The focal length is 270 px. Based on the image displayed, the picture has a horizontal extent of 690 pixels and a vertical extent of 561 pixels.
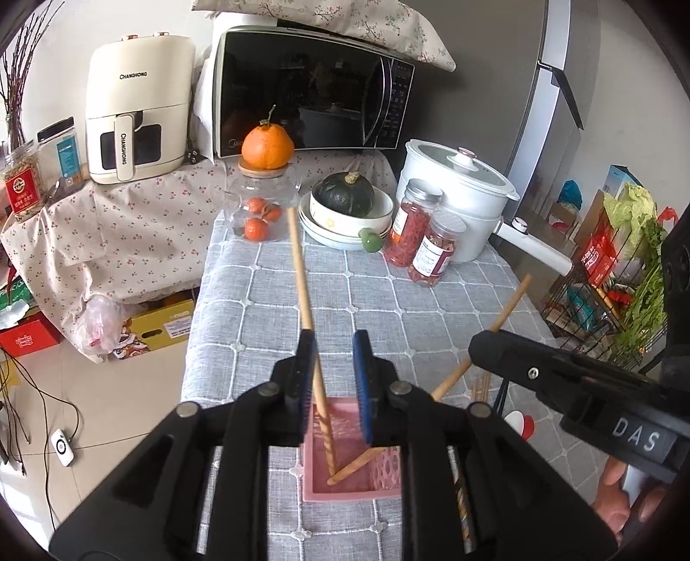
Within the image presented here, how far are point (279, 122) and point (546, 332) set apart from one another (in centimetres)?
65.1

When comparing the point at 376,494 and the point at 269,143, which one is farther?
the point at 269,143

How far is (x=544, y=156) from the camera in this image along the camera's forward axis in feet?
1.569

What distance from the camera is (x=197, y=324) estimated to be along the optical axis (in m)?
0.316

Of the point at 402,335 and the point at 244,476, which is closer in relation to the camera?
the point at 244,476

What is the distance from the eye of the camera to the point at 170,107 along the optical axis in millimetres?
353

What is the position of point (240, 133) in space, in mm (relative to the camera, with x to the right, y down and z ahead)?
(-167, -250, 412)

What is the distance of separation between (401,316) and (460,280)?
168mm

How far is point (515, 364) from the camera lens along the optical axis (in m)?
0.092

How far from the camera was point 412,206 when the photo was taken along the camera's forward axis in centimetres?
38.6

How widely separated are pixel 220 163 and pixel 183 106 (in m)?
0.150

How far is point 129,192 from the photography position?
38.1 centimetres

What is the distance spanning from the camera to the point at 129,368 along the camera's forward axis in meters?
0.497

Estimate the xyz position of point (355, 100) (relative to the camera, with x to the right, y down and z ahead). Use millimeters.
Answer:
(49, -369, 487)

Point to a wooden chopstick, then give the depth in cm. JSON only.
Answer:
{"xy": [307, 319], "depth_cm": 13.9}

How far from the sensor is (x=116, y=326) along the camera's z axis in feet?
1.266

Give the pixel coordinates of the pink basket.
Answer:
(349, 488)

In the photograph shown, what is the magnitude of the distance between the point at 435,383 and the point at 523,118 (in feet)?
2.116

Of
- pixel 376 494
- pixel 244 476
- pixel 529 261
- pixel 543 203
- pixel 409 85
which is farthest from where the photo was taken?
pixel 529 261
